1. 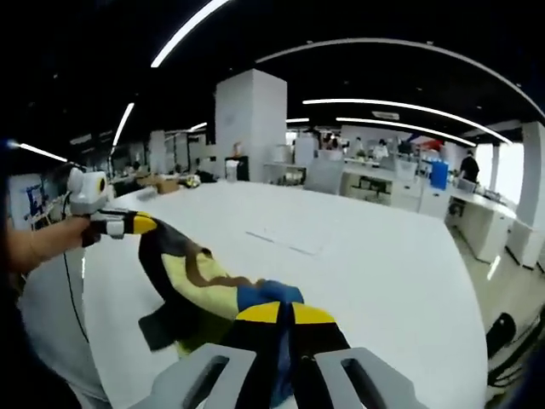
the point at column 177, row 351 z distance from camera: 19 centimeters
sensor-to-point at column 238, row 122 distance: 275 centimeters
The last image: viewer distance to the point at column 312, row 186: 196 centimeters
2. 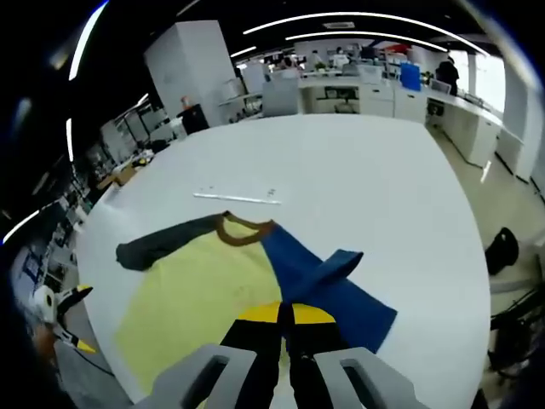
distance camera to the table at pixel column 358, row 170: 40 centimeters
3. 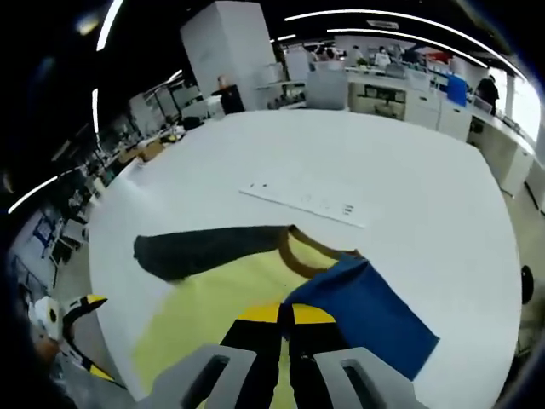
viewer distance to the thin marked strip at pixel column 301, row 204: 36 centimeters
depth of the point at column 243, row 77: 197 centimeters
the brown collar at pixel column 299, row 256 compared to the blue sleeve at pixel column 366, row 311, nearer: the blue sleeve
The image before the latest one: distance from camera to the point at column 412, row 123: 56 centimeters
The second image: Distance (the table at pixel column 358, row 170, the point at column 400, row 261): 25 centimeters
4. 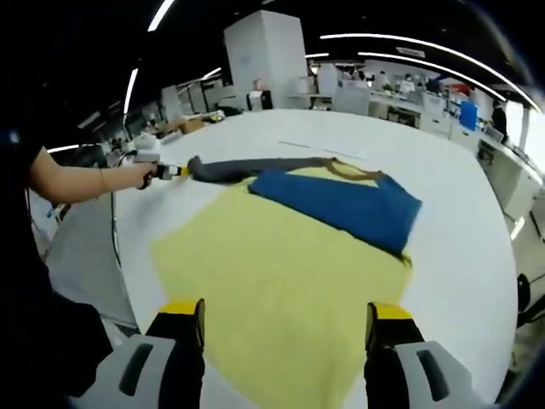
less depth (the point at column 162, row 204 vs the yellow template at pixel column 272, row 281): the yellow template at pixel column 272, row 281
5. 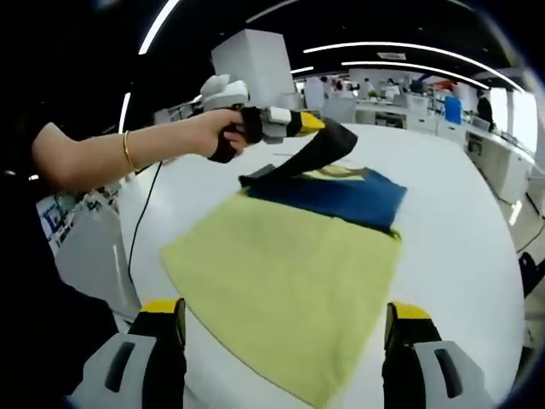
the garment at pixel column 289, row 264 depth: 23 centimeters
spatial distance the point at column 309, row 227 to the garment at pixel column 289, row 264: 8 centimeters
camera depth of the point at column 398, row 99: 255 centimeters
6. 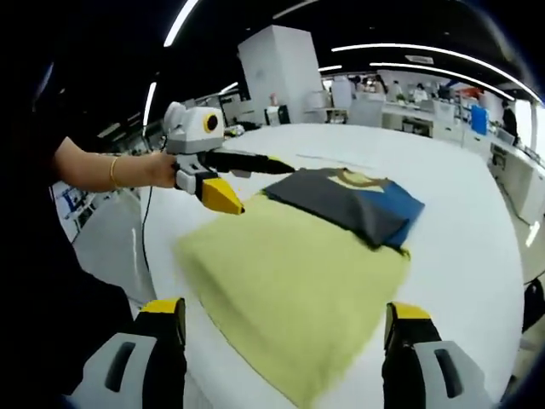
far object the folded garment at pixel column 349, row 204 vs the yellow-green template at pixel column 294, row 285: the folded garment
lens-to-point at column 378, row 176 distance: 40 centimeters
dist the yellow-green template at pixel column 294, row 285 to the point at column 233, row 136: 136 centimeters
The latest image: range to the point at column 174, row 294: 24 centimeters
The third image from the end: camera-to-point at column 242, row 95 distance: 267 centimeters
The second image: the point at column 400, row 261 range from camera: 24 centimeters
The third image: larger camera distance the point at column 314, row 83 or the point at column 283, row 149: the point at column 314, row 83
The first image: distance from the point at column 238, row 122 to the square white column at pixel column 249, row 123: 29 centimeters
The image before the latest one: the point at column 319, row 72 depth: 512 centimeters
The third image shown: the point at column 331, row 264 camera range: 26 centimeters
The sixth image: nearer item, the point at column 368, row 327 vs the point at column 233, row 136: the point at column 368, row 327
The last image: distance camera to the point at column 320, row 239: 28 centimeters
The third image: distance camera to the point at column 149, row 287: 30 centimeters
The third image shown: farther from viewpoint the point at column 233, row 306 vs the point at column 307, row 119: the point at column 307, row 119
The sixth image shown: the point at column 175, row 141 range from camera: 19 centimeters
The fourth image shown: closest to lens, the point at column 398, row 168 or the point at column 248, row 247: the point at column 248, row 247
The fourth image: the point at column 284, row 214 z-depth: 29 centimeters
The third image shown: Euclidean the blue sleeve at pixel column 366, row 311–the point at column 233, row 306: 19 centimeters
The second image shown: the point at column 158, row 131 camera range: 142 centimeters
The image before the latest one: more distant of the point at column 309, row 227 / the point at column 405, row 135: the point at column 405, row 135
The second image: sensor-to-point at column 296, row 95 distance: 137 centimeters
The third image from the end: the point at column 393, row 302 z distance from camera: 16 centimeters
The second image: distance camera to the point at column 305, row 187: 40 centimeters
